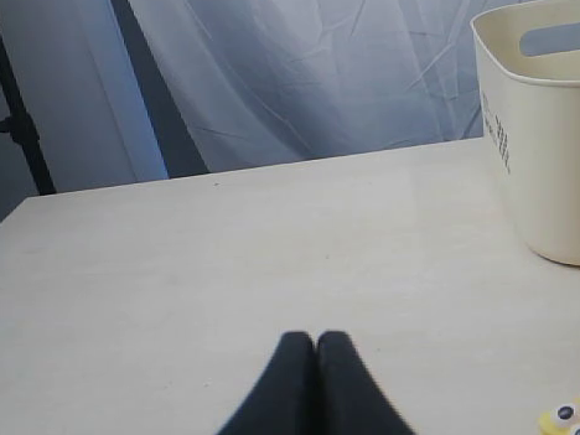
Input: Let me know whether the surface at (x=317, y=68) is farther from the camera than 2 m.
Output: No.
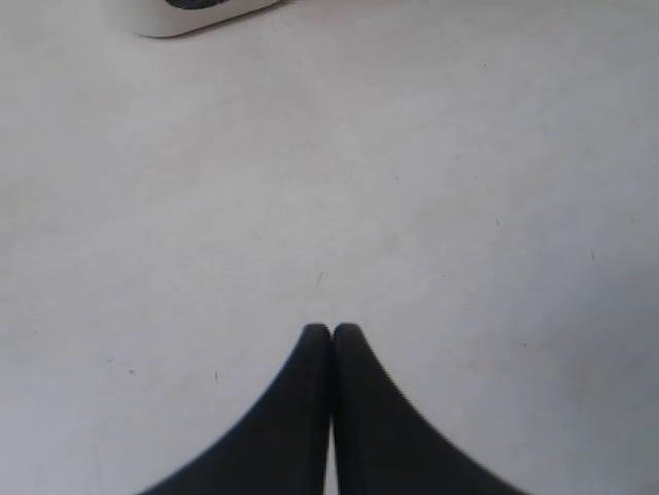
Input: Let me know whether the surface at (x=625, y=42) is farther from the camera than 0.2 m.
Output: Yes.
